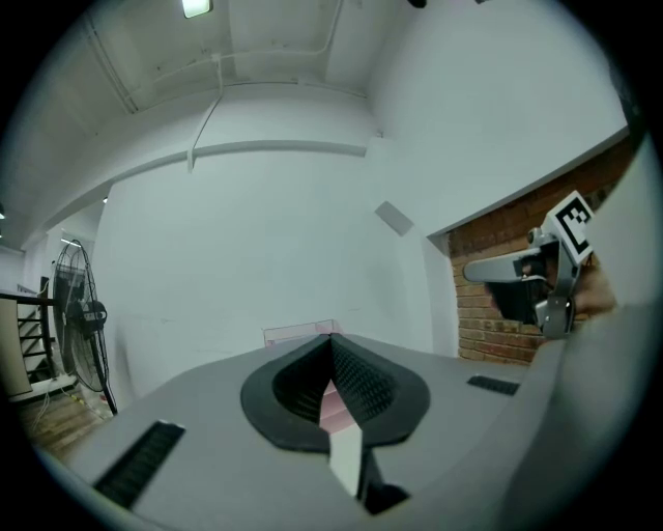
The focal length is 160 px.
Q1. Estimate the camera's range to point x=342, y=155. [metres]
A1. 0.980

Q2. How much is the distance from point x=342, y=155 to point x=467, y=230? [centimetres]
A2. 93.3

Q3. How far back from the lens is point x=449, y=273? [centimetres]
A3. 78.1

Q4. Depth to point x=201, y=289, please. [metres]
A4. 0.645

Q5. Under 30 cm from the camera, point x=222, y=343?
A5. No

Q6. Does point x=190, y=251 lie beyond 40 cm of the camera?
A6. Yes

